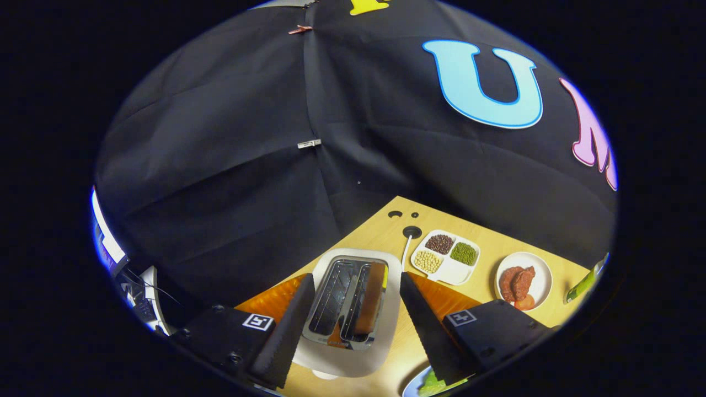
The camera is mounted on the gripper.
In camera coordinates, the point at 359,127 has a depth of 62.8 cm.
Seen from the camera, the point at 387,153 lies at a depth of 62.6 cm.
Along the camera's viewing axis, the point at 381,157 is 65.6 cm out.
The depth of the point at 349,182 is 80.6 cm.
